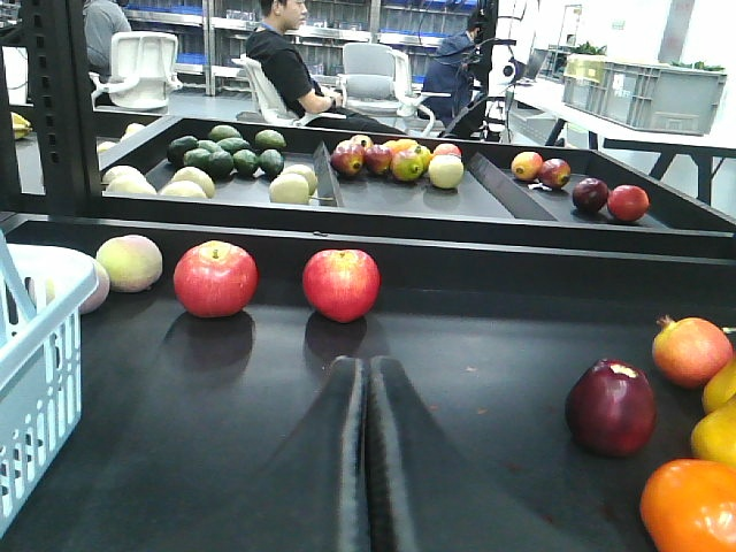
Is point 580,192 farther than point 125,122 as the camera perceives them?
No

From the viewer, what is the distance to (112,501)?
44.1 cm

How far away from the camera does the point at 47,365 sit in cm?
42.6

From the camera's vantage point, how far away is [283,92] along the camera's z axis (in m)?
2.680

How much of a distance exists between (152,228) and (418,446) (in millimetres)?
778

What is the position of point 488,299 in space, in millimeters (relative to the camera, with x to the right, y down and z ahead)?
(182, 60, 841)

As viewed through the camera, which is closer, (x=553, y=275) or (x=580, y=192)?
(x=553, y=275)

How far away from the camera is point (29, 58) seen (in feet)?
2.396

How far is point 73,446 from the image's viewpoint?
0.491 metres

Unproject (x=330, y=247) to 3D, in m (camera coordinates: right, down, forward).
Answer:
(-0.050, -0.016, 0.818)

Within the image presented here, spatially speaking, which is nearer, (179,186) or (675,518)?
(675,518)

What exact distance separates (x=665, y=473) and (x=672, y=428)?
16.9cm

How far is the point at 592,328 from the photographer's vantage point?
782 millimetres

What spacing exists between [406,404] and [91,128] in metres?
0.872

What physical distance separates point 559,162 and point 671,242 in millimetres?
551

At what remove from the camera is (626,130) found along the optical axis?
6.763 ft

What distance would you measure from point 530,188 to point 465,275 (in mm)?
702

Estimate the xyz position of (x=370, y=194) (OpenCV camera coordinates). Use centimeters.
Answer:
(1.3, -14.5, 128.9)

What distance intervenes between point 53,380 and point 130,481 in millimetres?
102

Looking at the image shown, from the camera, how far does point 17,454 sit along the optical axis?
0.404 m

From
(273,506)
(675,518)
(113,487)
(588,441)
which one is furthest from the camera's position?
(588,441)

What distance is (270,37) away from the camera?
263.5 centimetres

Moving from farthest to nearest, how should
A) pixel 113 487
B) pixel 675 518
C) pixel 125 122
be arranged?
pixel 125 122
pixel 113 487
pixel 675 518
